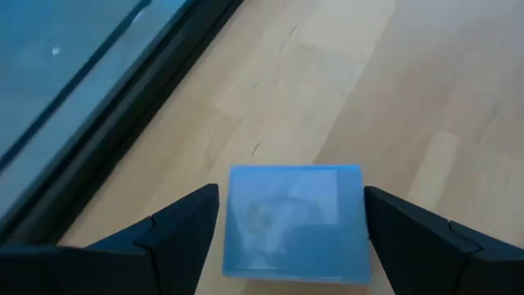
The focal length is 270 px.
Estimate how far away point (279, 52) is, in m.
0.167
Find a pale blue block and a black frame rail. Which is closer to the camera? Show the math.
Pale blue block: at (295, 221), depth ≈ 10.2 cm
Black frame rail: at (123, 123), depth ≈ 15.1 cm
Compare the depths: 10.2 < 15.1
Closer to the camera: pale blue block
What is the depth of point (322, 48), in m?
0.164
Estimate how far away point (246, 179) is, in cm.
10.9
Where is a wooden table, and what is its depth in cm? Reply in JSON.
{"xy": [425, 106], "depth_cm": 14.0}
